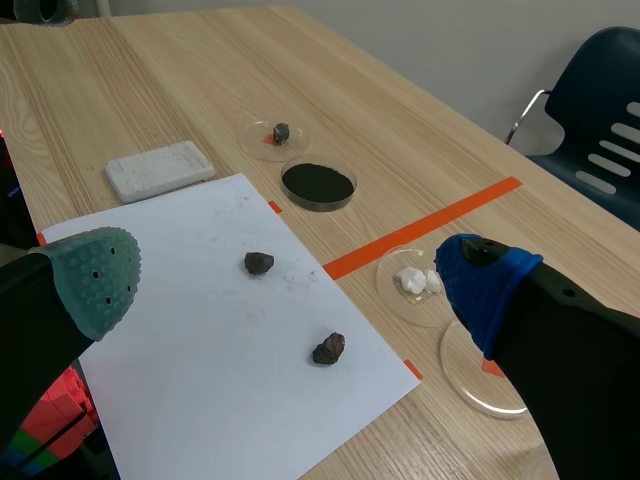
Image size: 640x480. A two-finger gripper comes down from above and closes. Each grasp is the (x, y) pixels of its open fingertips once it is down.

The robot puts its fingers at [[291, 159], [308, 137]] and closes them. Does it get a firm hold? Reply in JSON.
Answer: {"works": false, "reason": "misses"}

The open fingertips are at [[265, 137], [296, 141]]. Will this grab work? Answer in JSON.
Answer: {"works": true}

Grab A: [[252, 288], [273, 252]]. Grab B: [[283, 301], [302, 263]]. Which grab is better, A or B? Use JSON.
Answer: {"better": "A", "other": "misses"}

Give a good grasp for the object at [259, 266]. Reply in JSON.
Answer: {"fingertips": [[241, 285], [272, 250]]}

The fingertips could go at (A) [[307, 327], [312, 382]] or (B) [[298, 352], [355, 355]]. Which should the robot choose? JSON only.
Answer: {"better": "B", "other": "slips"}

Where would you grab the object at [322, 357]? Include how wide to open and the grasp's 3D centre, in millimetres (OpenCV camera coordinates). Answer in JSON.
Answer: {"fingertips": [[302, 343], [353, 361]], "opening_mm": 43, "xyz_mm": [1, 92, 315]}

